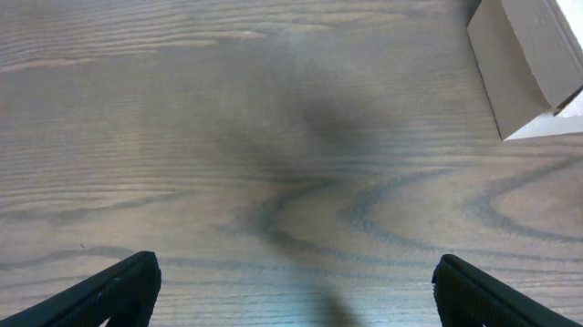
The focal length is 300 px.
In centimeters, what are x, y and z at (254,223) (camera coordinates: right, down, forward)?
(-3.5, 5.7, 28.0)

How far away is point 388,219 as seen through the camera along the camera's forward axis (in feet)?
0.870

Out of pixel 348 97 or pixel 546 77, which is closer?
pixel 546 77

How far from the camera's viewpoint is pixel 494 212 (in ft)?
0.837

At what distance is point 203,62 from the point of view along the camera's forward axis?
1.145ft

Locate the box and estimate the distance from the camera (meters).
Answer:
(525, 64), 0.231 meters

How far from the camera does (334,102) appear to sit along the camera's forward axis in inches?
12.20

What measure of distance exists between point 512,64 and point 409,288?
0.683 feet

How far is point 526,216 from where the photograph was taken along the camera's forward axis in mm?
251

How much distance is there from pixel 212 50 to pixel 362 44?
0.175 metres

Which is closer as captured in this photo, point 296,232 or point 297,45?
point 296,232

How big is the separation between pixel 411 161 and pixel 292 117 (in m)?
0.126

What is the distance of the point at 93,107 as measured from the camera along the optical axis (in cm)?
34.9

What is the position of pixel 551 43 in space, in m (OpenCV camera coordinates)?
(0.181, -0.084, 0.203)

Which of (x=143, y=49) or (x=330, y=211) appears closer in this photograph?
(x=330, y=211)

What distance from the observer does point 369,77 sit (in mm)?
314

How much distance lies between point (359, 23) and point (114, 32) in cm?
31.1

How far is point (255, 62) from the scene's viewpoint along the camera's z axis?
339 mm
